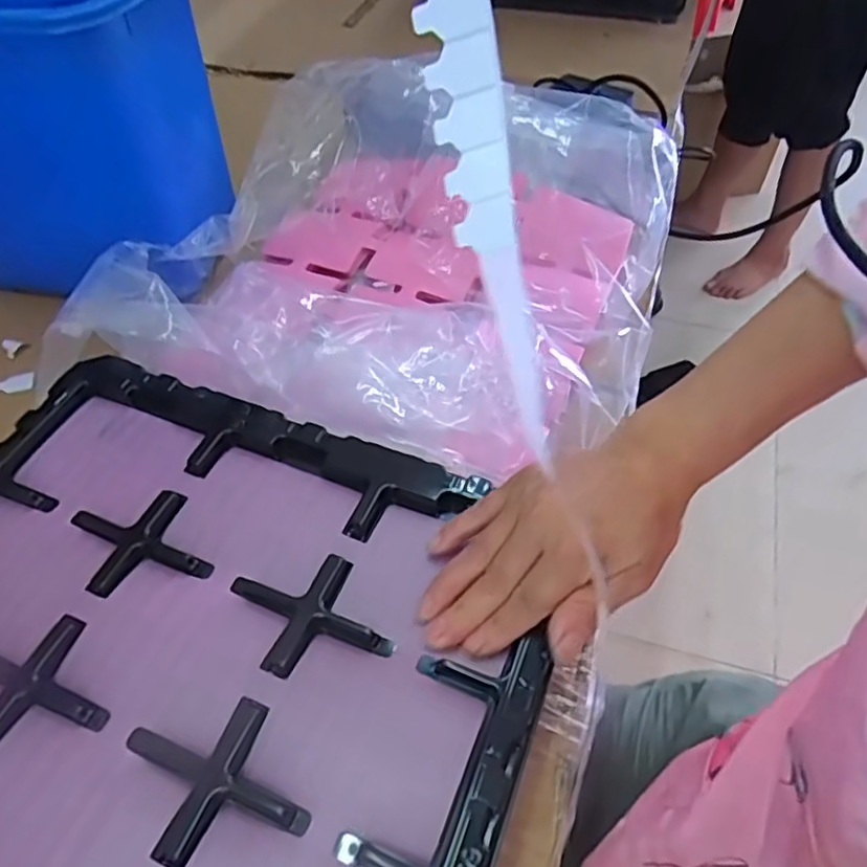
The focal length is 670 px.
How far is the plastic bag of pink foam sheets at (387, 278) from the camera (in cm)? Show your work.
Endpoints: (81, 278), (638, 391)
Physical span ≈ 42.9 cm
Apparent span = sqrt((638 - 81)^2 + (391 - 278)^2) = 568 px
Distance from the camera = focal length * physical span / apparent span = 670 * 42.9 / 568 = 50.6 cm
